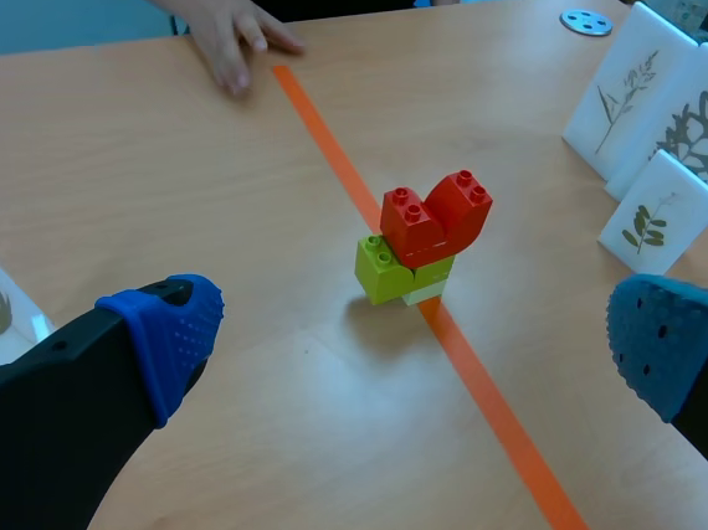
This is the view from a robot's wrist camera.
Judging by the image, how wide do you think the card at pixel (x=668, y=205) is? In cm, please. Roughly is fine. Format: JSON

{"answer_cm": 6}

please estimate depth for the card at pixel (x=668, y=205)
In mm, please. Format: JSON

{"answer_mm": 375}

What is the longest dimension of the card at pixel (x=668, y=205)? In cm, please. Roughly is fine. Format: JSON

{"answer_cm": 9}

